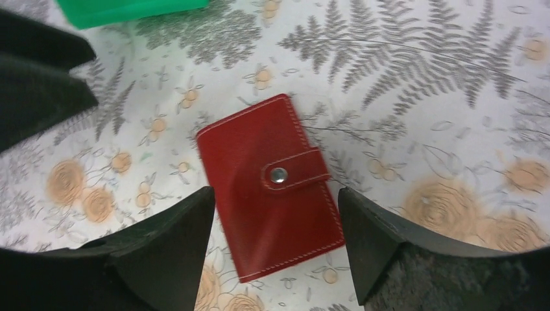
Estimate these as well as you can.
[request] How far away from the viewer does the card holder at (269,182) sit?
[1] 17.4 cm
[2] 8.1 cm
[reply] [1] 17.4 cm
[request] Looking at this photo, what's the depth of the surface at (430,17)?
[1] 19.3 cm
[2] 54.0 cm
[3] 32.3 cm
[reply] [1] 19.3 cm
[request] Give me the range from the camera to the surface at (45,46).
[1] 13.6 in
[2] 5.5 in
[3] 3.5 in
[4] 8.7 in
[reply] [2] 5.5 in
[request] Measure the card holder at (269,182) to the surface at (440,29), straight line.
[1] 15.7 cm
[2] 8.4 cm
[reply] [1] 15.7 cm
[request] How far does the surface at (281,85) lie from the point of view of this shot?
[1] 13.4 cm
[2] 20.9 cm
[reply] [2] 20.9 cm
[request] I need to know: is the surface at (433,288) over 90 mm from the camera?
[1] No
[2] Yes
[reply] [1] No
